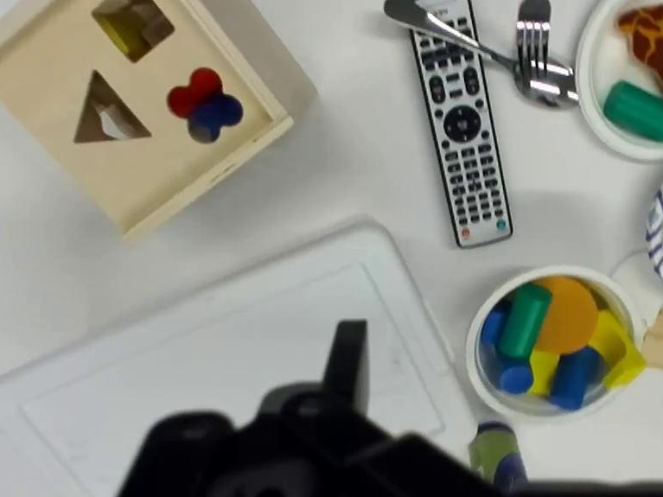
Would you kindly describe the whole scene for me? The photo looks down on a white surface with a wooden shape-sorting box at the upper left and a grey remote control near some cutlery at the top. On the right are a white bowl of colourful blocks and a plate holding a green block and a brown and yellow patterned item. A large white rectangular item lies at the lower left, partly hidden by the dark gripper at the bottom.
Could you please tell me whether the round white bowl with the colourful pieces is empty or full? The bowl is full of colourful pieces.
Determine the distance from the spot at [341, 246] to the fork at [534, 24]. The distance is about 24 centimetres.
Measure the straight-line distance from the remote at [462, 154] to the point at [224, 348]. Roughly 24 centimetres in a straight line.
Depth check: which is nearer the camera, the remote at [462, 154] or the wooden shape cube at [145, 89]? The wooden shape cube.
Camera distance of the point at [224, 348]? Looks like 47 centimetres.
